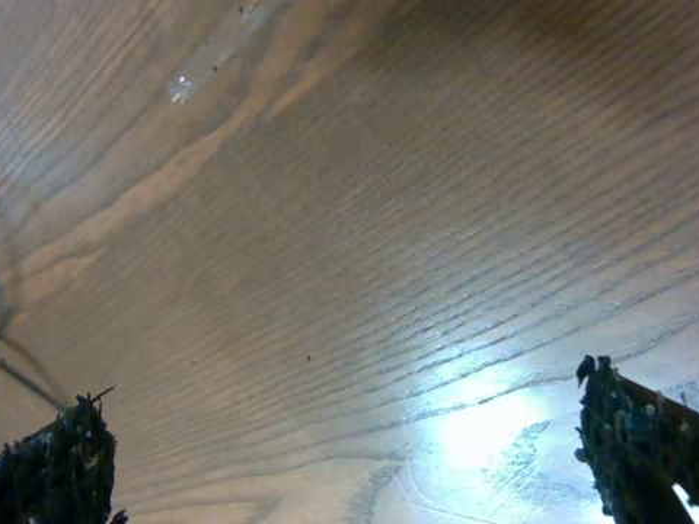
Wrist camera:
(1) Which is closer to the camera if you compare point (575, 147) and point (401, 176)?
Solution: Point (575, 147)
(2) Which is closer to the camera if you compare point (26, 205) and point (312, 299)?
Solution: Point (312, 299)
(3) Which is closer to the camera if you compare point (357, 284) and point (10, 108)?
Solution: Point (357, 284)
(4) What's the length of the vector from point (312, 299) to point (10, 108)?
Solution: 9.6in
